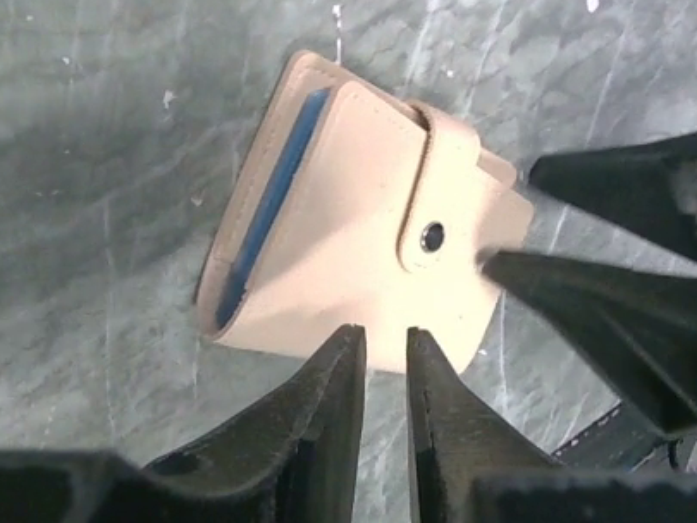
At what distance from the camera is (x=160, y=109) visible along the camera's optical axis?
0.520 feet

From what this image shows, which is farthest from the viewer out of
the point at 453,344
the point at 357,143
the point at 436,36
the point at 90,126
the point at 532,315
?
the point at 532,315

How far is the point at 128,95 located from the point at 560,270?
12.6 cm

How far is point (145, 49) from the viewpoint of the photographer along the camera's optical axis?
0.152 metres

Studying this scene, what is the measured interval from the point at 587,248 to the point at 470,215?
112 millimetres

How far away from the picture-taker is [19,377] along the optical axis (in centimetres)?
16.0

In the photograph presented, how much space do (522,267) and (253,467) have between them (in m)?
0.146

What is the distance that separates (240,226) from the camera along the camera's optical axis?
17.9 centimetres

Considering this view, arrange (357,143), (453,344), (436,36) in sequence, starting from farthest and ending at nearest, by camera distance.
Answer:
(453,344) → (436,36) → (357,143)

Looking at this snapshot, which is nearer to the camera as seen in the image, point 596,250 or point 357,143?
point 357,143

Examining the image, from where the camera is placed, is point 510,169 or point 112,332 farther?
point 510,169

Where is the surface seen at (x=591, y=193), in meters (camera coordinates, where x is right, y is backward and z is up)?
(0.084, -0.227, 0.024)

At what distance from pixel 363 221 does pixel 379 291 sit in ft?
0.081

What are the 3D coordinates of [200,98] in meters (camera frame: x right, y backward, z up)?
(-0.035, -0.163, 0.039)

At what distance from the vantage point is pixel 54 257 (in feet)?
0.510

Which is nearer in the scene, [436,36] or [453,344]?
[436,36]

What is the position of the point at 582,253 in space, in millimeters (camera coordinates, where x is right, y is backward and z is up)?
(106, -298, 4)

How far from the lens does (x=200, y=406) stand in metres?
0.195

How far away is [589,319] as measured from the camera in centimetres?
20.3

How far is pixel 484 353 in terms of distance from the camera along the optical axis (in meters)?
0.275

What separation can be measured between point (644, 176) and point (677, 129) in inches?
5.09

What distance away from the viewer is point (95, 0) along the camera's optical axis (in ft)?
0.467
